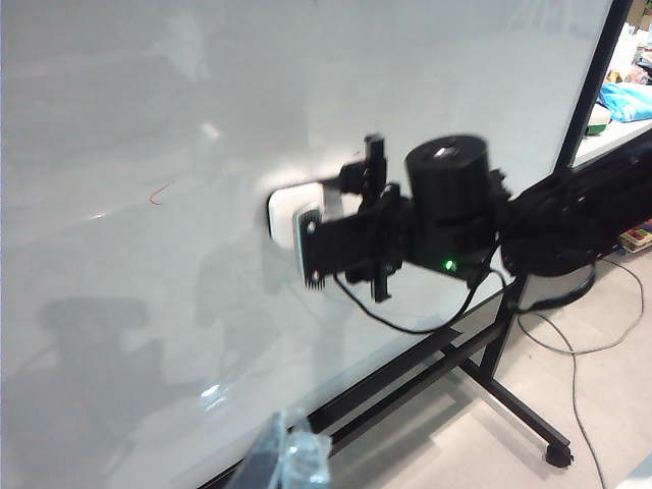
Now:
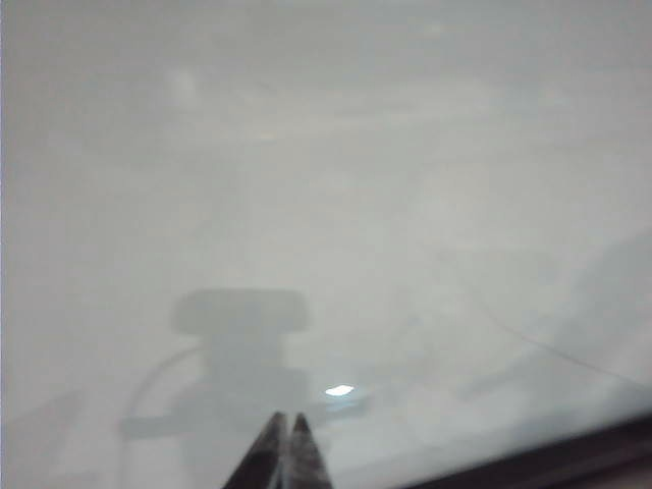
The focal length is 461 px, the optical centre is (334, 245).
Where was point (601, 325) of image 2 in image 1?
[347, 314]
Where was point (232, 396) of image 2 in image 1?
[120, 430]
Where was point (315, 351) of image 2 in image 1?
[169, 386]
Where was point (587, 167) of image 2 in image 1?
hidden
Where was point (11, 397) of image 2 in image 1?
out of view
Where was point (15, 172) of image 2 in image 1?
out of view
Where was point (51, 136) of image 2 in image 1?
out of view
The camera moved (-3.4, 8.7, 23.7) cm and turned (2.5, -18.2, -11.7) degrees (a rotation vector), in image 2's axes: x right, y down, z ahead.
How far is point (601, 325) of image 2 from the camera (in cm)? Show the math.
Same point in image 1: (347, 314)
Lens distortion: small
Corrected for the turn = (347, 314) rotated by (-2.5, 18.2, 11.7) degrees = (482, 356)
Disparity in x = 482 − 601 = -119 px
Pixels from centre = 482 − 334 = 148 px
Depth = (focal length × move right − pixels from centre × move ahead) / disparity = (461 × (-3.4) − 148 × 23.7) / (-119) = (-1567.4 − 3507.6) / (-119) = -5075 / (-119) = 42.6 cm
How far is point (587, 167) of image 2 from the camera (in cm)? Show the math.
Same point in image 1: hidden, so can't triangulate
Estimated depth ≈ 39.6 cm
